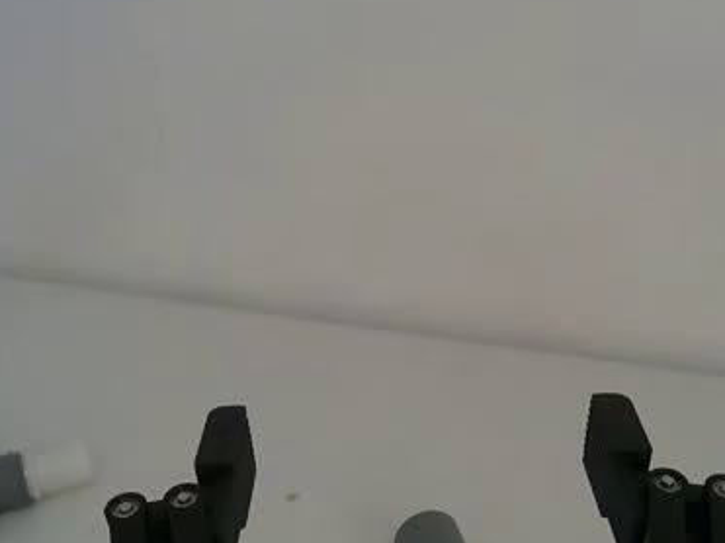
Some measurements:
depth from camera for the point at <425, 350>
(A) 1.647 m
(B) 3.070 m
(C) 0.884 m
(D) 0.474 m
(D) 0.474 m
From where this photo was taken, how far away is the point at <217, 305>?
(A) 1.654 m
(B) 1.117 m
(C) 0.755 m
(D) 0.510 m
(D) 0.510 m
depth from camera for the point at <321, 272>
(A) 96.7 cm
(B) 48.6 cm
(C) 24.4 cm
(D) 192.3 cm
(B) 48.6 cm
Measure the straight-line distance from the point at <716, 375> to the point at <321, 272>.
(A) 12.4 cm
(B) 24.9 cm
(B) 24.9 cm
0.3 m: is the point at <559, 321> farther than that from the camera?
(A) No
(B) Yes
(B) Yes
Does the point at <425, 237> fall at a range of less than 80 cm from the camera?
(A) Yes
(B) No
(A) Yes
